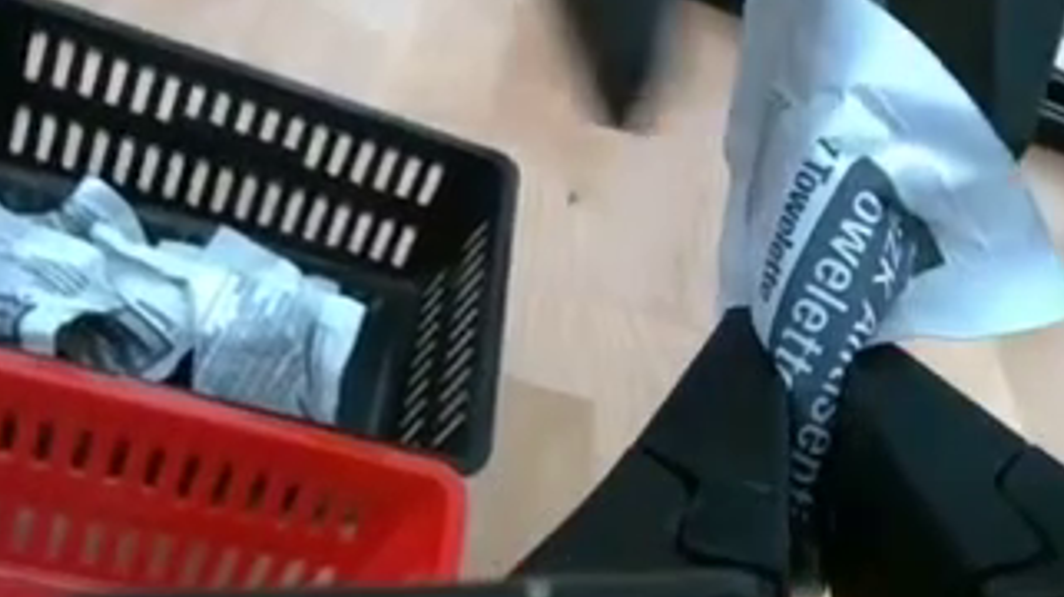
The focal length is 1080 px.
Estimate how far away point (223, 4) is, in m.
0.397
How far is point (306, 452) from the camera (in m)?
0.220
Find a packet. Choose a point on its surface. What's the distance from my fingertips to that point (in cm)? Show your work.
Where the fingertips would meet: pixel (784, 347), depth ≈ 11.0 cm
Packet: pixel (873, 200), depth ≈ 9.4 cm
Forward = object depth − fingertip depth = 9.4 − 11.0 = -1.6 cm
Right of the fingertips ≈ 0.6 cm
Down from the fingertips ≈ -1.5 cm
Distance = √(forward² + right² + down²) = √((-1.6)² + 0.6² + (-1.5)²) = 2.3 cm
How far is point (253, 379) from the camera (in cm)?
26.3
